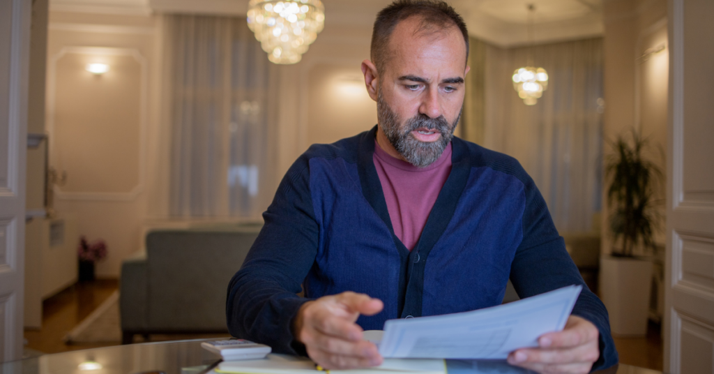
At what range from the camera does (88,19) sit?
583cm

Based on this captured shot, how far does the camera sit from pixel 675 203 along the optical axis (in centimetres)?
192

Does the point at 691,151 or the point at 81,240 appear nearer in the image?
the point at 691,151

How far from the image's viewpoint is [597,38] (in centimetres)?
633

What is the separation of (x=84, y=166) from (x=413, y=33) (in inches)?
226

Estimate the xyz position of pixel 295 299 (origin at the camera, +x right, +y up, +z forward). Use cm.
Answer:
(-10, -18, 80)

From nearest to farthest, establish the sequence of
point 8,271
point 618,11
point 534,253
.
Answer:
point 534,253, point 8,271, point 618,11

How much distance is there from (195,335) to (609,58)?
4613 millimetres

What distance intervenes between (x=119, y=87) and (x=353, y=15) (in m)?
2.83

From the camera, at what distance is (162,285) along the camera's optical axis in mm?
2971

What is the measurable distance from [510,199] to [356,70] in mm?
5218

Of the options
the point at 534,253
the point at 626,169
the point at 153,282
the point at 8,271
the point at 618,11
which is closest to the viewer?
the point at 534,253

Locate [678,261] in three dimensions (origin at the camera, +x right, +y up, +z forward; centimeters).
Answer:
(119, -28, 191)

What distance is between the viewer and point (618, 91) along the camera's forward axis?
507 cm

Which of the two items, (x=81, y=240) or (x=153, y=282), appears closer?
(x=153, y=282)

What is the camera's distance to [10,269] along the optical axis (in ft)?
6.01

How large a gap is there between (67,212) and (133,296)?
11.5ft

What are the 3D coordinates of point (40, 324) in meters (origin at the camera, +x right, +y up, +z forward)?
(-2.16, -0.94, 3.50)

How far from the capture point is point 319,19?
12.7ft

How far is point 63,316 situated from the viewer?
391 cm

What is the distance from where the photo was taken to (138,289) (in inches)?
117

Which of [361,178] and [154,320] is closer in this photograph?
[361,178]

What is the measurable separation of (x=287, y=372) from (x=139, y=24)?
6.10m
